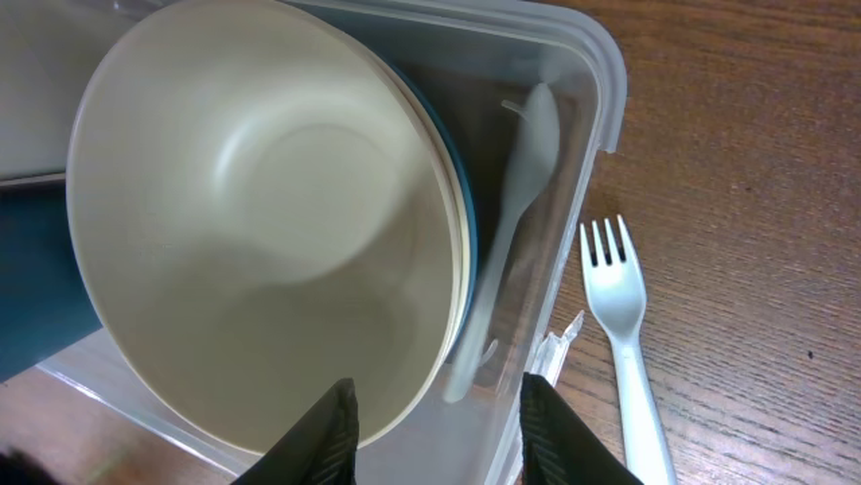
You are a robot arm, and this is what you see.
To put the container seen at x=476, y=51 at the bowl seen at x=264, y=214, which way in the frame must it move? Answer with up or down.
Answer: down
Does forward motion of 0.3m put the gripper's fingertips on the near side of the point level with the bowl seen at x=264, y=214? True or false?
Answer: false
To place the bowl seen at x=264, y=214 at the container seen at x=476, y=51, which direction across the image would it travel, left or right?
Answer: right
